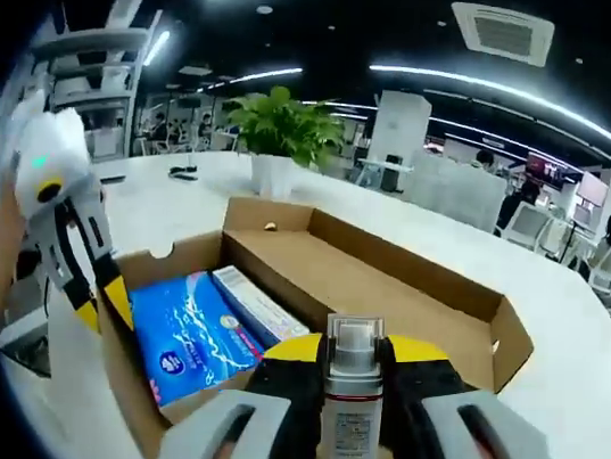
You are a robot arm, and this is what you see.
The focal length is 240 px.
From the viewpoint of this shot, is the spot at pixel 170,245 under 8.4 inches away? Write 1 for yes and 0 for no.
0
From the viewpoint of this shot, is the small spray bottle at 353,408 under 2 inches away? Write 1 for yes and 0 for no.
0
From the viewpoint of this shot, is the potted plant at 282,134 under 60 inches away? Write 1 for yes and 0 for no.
1
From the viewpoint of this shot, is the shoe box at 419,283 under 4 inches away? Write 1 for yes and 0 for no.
0
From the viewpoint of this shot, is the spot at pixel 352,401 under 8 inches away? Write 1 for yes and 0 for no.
1
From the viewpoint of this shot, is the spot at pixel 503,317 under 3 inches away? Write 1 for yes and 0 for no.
0
